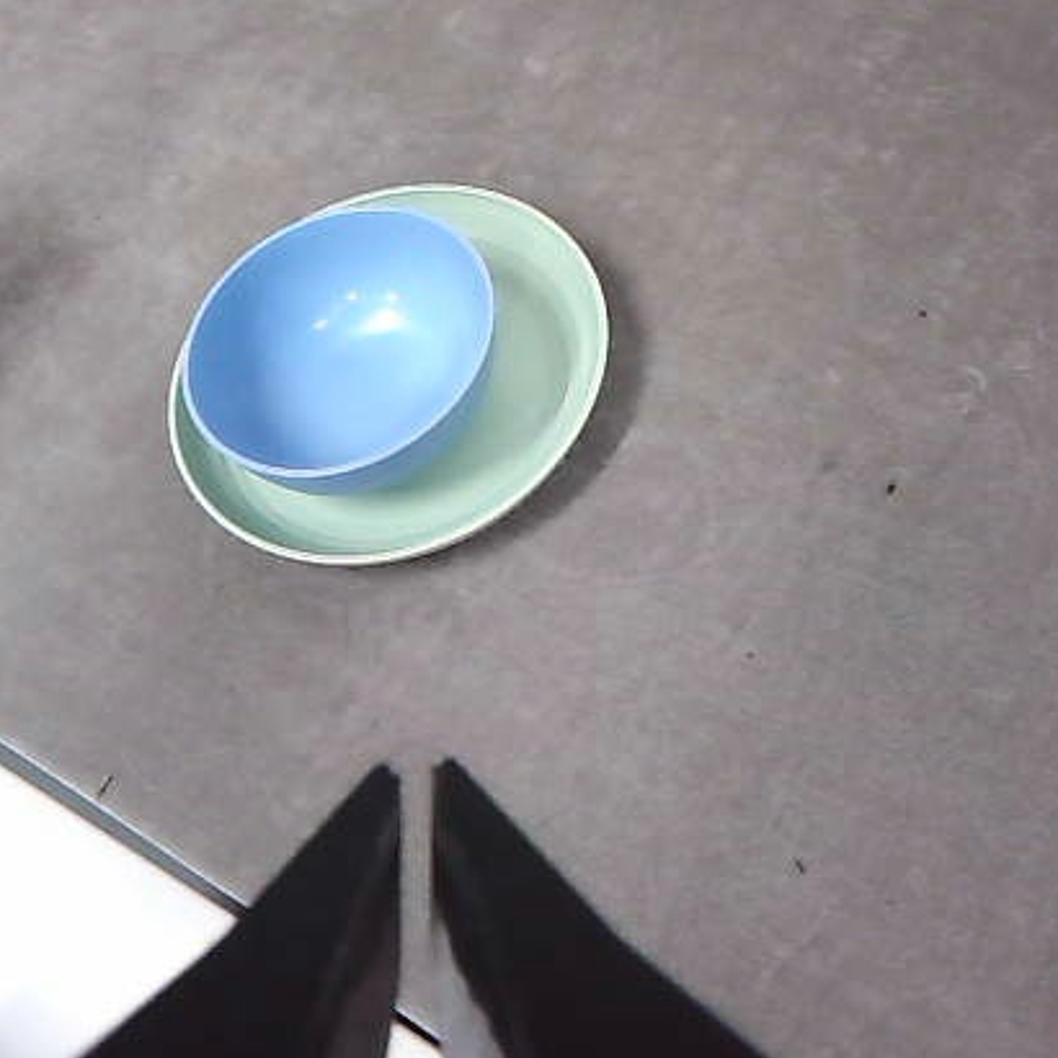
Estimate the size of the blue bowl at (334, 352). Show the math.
True span ≈ 12.9 cm
Opposite edges: (184, 350), (489, 350)
Span in pixels = 489 - 184 = 305 px
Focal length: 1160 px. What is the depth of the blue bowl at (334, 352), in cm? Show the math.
Depth = focal length * true span / span in pixels = 1160 * 12.9 / 305 = 49.1 cm
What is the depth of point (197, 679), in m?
0.482
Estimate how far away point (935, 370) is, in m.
0.458
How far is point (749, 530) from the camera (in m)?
0.446
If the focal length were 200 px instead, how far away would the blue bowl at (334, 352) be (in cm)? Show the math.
Depth = focal length * true span / span in pixels = 200 * 12.9 / 305 = 8.5 cm
